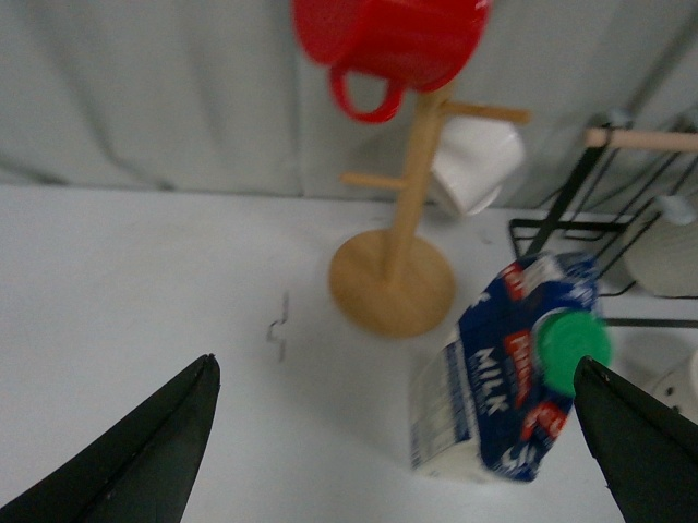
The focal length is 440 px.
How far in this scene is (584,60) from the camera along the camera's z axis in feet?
1.08

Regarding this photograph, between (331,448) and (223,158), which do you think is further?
(223,158)

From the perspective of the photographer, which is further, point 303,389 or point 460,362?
point 303,389

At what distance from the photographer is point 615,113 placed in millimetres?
373

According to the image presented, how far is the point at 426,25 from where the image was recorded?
0.19 meters

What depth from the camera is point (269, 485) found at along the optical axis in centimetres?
32.7

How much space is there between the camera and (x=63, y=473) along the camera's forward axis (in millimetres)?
64

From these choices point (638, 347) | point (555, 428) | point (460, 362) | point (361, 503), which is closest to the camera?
point (555, 428)

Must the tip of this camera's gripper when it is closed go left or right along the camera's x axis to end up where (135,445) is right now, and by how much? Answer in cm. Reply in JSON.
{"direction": "left", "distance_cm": 4.3}

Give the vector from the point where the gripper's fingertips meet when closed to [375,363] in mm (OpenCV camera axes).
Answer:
(15, 64, 288)

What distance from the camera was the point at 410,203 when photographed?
1.080 ft

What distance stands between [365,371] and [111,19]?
1.094ft

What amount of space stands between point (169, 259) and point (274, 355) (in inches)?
6.06

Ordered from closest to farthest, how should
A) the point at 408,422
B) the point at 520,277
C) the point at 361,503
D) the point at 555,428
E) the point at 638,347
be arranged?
1. the point at 555,428
2. the point at 520,277
3. the point at 361,503
4. the point at 408,422
5. the point at 638,347

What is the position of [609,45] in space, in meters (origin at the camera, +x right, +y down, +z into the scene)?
(0.201, -0.172, 0.333)

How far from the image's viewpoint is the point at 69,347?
381 millimetres

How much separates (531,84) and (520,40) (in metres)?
0.04

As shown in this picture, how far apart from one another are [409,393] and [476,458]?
0.420 ft

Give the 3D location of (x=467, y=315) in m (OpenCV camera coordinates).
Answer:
(0.077, 0.031, 0.286)

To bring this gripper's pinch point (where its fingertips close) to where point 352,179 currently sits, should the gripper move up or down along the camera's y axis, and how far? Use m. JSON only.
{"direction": "up", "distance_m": 0.079}

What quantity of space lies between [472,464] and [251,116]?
325mm

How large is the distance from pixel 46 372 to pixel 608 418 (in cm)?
42.2

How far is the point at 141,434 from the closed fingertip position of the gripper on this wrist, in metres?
0.05

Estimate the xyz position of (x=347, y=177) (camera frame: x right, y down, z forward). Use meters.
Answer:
(-0.001, -0.059, 0.280)

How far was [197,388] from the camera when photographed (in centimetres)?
8.6

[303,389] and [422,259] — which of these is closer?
[303,389]

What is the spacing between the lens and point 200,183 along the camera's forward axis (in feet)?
1.56
